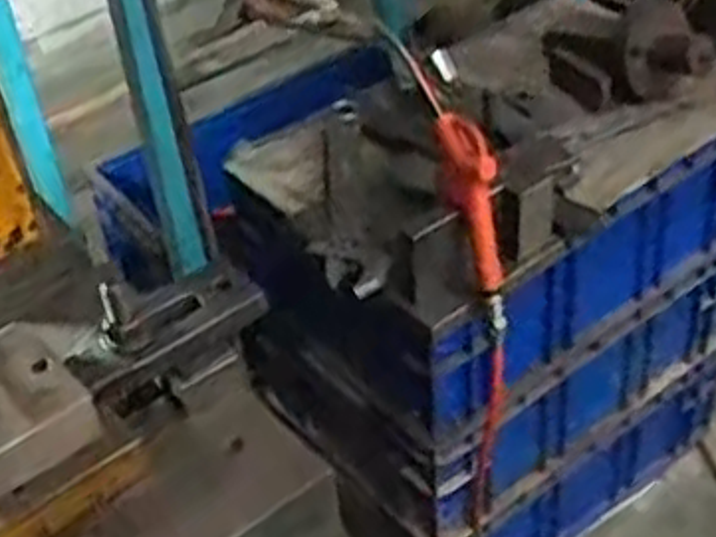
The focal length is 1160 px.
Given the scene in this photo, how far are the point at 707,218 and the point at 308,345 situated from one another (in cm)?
44.9

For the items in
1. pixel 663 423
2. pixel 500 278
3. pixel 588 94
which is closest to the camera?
pixel 500 278

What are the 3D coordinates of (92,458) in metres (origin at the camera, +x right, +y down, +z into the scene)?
(-0.140, 0.101, 0.612)

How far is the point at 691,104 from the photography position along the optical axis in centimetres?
118.4

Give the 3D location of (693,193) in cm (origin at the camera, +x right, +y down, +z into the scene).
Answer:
(34.6, -7.8, 118.9)

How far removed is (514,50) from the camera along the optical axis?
131.7cm

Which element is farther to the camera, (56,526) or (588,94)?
(588,94)

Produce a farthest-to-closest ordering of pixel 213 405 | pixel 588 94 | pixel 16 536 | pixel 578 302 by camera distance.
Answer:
pixel 588 94 > pixel 578 302 > pixel 213 405 > pixel 16 536

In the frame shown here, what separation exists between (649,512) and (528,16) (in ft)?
1.96

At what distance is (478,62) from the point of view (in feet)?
4.44

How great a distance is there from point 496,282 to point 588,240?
0.19m

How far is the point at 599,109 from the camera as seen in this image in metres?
1.23

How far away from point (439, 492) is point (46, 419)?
24.42 inches

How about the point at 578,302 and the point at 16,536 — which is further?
the point at 578,302

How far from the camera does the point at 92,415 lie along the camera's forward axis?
0.61 metres

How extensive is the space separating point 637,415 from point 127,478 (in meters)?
0.85

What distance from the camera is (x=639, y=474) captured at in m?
1.39

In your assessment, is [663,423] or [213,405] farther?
[663,423]

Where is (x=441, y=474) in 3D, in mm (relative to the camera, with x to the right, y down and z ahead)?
(83, 204, 1136)

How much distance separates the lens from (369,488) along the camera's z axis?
1257mm

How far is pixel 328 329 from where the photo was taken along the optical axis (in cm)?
112.2

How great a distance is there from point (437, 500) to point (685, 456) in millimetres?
440

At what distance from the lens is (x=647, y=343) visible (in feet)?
4.17
